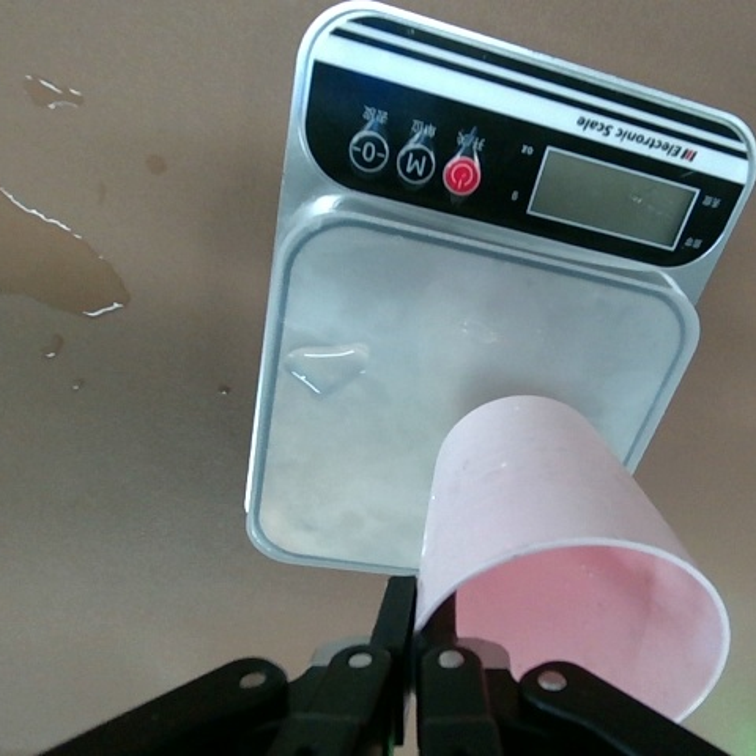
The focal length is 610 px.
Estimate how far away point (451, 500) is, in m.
0.190
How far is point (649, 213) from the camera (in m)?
0.208
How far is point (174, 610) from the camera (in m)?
0.313
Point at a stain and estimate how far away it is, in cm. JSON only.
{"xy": [7, 248], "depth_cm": 21.1}
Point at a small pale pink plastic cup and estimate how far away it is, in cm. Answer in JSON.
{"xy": [567, 567], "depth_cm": 21.4}
